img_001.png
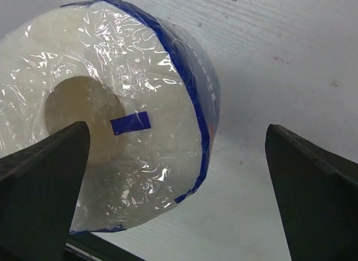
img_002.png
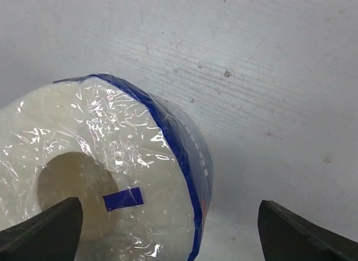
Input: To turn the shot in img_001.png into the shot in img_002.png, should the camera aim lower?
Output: no
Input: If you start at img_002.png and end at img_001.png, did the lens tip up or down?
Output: down
